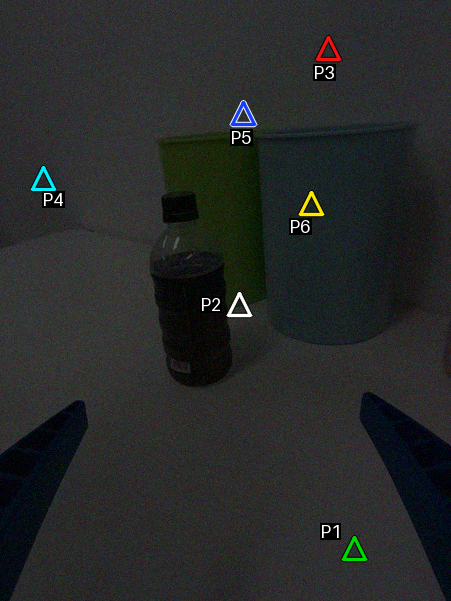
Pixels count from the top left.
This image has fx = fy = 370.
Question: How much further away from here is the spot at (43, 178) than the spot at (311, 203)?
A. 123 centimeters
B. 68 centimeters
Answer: B

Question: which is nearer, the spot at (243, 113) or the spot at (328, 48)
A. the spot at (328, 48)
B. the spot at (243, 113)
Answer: A

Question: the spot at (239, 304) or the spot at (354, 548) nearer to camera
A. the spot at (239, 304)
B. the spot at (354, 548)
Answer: B

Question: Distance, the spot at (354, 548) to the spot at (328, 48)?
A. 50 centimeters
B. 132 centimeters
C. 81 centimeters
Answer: A

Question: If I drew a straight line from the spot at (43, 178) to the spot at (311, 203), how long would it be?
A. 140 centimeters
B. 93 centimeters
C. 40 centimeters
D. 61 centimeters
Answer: B

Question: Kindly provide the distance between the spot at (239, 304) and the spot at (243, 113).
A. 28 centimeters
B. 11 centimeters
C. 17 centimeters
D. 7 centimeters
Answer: A

